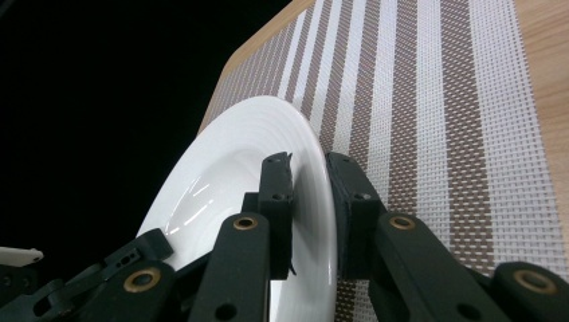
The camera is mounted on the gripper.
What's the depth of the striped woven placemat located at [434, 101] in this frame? about 117 mm
